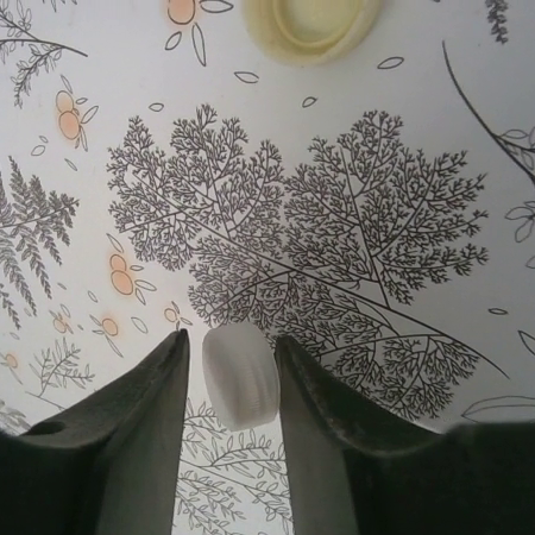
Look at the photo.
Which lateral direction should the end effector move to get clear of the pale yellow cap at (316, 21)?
left

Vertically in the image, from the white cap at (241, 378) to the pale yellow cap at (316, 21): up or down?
up

